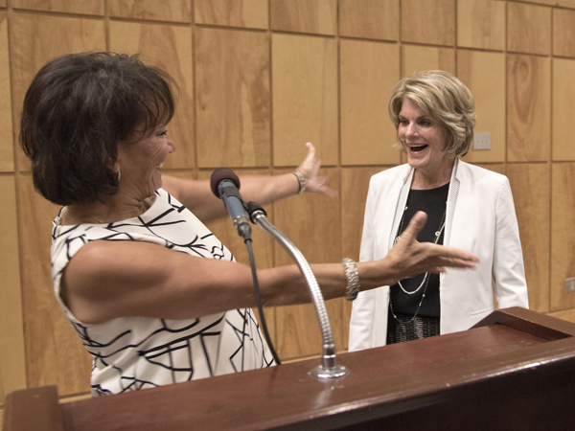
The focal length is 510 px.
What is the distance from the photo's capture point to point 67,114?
3.45 feet

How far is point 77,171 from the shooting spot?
1081 millimetres

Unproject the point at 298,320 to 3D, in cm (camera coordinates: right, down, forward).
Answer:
(8, 75, 362)

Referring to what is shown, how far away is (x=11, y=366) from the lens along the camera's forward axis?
2.95m

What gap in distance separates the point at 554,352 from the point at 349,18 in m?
3.21

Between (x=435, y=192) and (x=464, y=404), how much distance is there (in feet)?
4.66

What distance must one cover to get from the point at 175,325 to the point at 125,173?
0.36 metres

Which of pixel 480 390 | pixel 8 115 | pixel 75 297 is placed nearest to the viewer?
pixel 480 390

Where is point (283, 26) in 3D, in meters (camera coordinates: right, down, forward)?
(-0.03, -1.29, 3.47)

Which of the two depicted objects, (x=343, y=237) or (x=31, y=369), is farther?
(x=343, y=237)

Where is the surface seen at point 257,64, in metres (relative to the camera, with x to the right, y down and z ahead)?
(-0.20, -1.02, 3.42)

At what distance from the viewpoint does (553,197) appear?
4.51m

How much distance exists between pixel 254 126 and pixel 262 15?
0.74 metres

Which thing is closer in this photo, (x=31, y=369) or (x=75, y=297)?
(x=75, y=297)

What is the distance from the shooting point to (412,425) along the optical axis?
2.59 feet

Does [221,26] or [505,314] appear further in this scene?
[221,26]

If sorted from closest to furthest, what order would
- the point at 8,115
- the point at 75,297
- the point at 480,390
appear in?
the point at 480,390, the point at 75,297, the point at 8,115

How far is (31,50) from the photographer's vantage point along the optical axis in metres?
2.86

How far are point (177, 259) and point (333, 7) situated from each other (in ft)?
9.99

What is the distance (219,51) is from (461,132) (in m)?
1.83

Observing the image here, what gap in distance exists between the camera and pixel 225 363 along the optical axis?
1.12 m

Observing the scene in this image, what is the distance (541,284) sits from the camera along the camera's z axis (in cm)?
448

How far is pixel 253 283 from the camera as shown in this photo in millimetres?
1060
